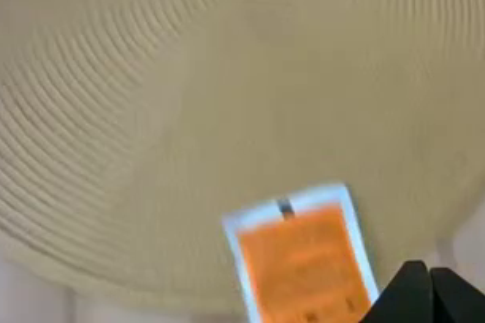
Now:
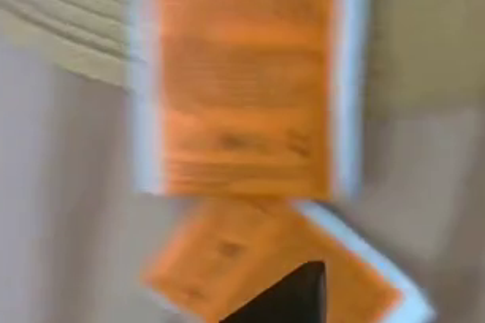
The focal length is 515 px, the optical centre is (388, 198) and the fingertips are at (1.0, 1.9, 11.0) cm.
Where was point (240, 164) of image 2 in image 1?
out of view
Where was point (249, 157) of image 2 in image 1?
[322, 322]
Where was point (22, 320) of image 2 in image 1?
out of view
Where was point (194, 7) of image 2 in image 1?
[269, 253]
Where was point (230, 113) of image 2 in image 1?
[304, 301]
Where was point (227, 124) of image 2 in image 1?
[303, 308]
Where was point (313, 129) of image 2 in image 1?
[355, 293]
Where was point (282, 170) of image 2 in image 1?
[344, 322]
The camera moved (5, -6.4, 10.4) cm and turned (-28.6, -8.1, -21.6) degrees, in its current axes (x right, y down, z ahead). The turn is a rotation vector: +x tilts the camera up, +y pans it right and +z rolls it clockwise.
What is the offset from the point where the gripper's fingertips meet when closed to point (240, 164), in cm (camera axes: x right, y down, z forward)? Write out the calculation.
In image 1: out of view, so can't triangulate
Depth by eye ≈ 16.1 cm
Right of the camera = (x - centre x) · depth / focal length = (240 - 388) · 16.1 / 515 = -4.6 cm
Down from the camera = (y - centre y) · depth / focal length = (164 - 198) · 16.1 / 515 = -1.1 cm
Offset = (right, down, depth) - fingertips = (-4.6, -1.1, 16.1) - (1.0, 1.9, 11.0) = (-5.6, -3.0, 5.1) cm
Between the fingers? no
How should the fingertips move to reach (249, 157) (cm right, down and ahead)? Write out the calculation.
In image 1: (322, 322)
Lens distortion: small
Without the rotation = (322, 322) rotated by (28.6, 8.1, 21.6) degrees = (403, 46)
Shift in x = 403 - 249 = 154 px
Pixels from centre = 403 - 388 = 15 px
Depth = (focal length · move right - pixels from centre · move ahead) / shift = (515 · 5 - 15 · 10.4) / 154 = (2575 - 156) / 154 = 2419 / 154 = 15.7 cm
Right of the camera = (x - centre x) · depth / focal length = (249 - 388) · 15.7 / 515 = -4.2 cm
Down from the camera = (y - centre y) · depth / focal length = (157 - 198) · 15.7 / 515 = -1.2 cm
Offset = (right, down, depth) - fingertips = (-4.2, -1.2, 15.7) - (1.0, 1.9, 11.0) = (-5.2, -3.1, 4.7) cm
Between the fingers? no
